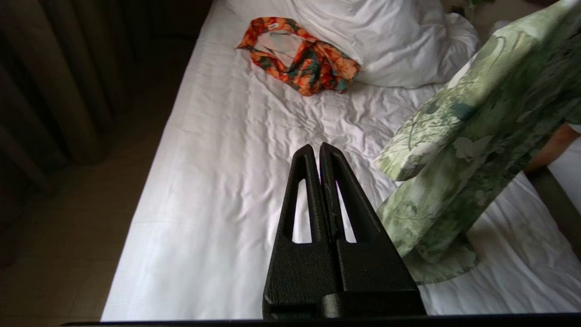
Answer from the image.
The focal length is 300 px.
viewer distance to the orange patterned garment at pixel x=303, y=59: 39.4 inches
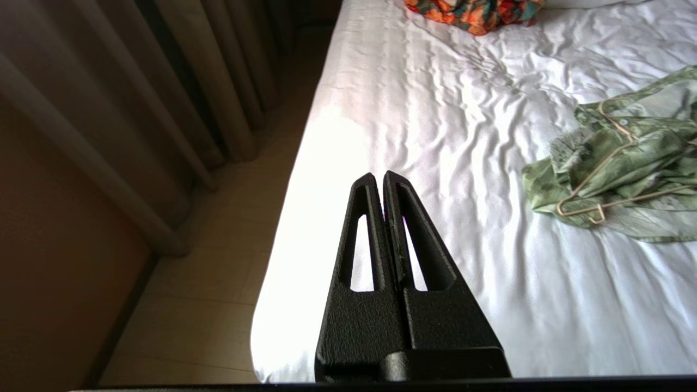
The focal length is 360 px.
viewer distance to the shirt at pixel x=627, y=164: 22.8 inches
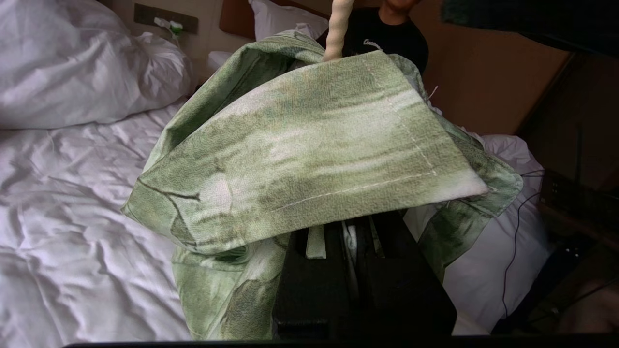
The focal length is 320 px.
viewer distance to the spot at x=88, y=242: 19.4 inches
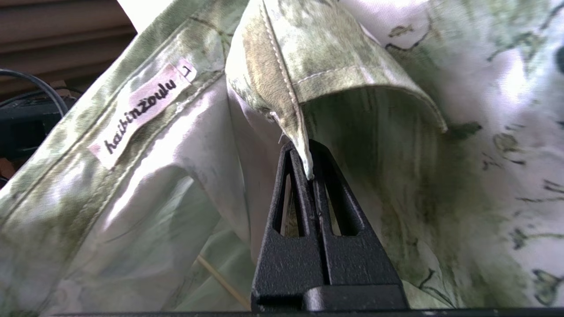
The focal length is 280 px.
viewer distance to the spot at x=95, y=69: 55.2 inches
